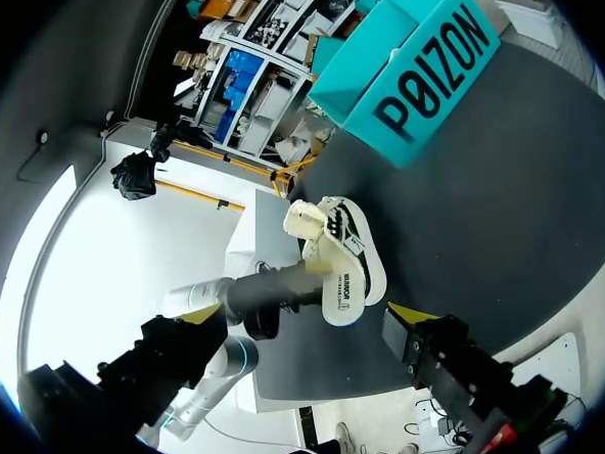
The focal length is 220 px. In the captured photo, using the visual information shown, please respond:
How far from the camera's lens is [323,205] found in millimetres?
433

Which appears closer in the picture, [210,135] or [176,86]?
[210,135]

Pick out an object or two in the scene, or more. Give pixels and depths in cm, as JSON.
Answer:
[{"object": "shoe", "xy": [340, 260], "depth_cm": 36.1}]

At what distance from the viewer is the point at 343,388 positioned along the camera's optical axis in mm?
329

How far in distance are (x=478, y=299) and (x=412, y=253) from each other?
0.444 feet

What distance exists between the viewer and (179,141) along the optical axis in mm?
1897

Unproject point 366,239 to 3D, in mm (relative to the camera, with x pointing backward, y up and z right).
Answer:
(-375, -23, 115)

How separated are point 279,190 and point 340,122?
7.138ft

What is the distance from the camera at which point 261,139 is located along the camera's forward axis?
2343mm

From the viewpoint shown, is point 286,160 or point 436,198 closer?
point 436,198

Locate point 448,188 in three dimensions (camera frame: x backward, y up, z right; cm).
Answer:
(-27.4, 6.1, 22.5)

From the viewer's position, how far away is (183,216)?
1.834 m

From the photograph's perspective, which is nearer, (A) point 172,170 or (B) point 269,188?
(A) point 172,170

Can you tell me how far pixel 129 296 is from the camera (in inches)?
47.56

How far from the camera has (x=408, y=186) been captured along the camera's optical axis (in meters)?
0.348

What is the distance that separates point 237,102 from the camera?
193.7 centimetres

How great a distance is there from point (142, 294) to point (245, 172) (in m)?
1.706

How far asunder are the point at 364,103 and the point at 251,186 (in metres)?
2.203
